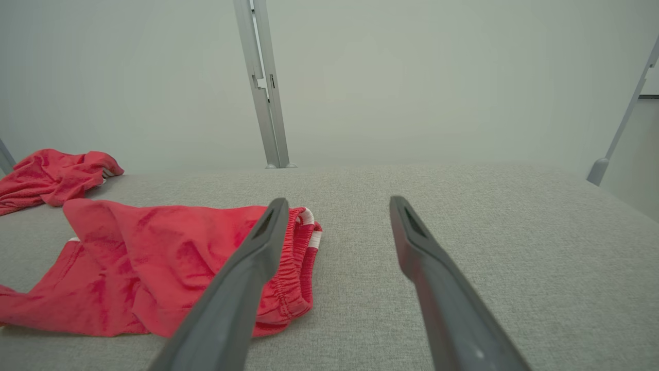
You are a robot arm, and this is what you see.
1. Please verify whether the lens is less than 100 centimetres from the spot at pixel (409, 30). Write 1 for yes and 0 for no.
1
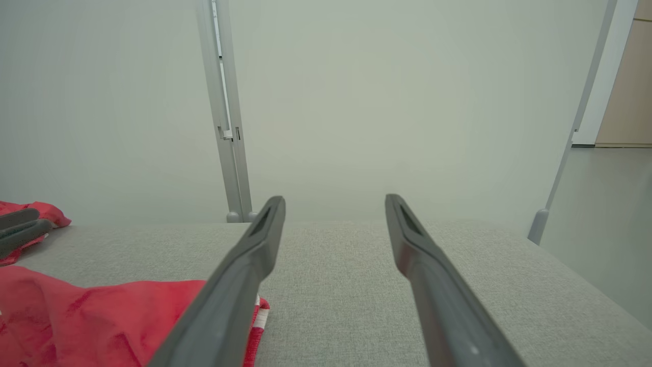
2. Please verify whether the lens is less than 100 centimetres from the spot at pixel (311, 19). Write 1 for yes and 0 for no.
1
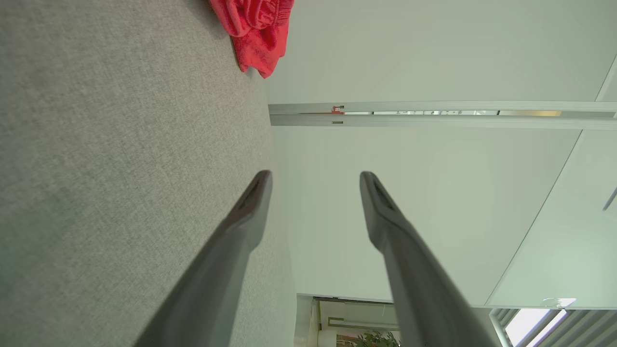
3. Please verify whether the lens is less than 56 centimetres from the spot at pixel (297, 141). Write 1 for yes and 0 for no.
0
